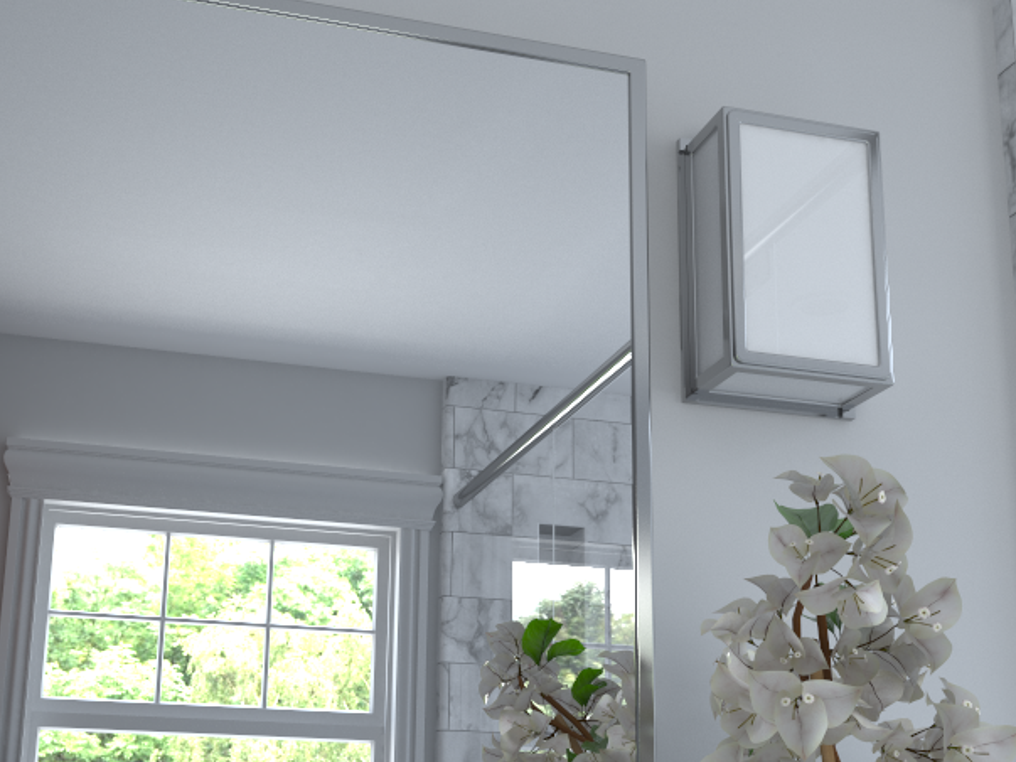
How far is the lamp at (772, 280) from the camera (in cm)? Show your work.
Edge pixels: (784, 117), (784, 411)
Actual size ≈ 27.4 cm
Size in pixels = 411 - 117 = 294 px
Focal length ≈ 1490 px
Distance = focal length × actual size / size in pixels = 1490 × 27.4 / 294 = 138.9 cm
